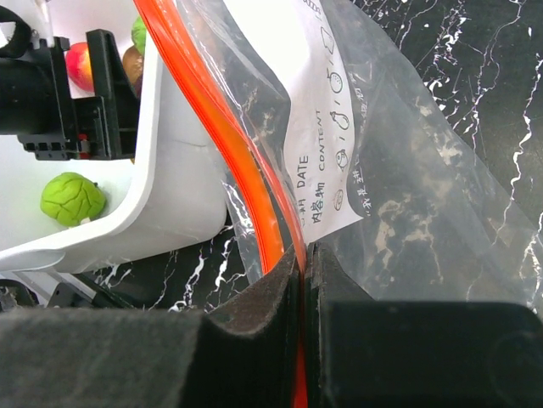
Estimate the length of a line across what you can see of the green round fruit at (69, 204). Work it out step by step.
Real span ≈ 6.4 cm
Endpoints: (58, 221), (87, 179)
Apparent span = √((87 - 58)² + (221 - 179)²) = 51 px
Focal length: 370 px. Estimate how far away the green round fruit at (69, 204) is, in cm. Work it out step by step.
Distance from the camera = focal length · real span / apparent span = 370 · 6.4 / 51 = 46.4 cm
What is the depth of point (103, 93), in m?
0.284
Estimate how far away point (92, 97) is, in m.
0.283
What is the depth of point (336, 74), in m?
0.155
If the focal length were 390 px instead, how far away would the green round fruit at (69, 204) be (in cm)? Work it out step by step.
Distance from the camera = focal length · real span / apparent span = 390 · 6.4 / 51 = 48.9 cm
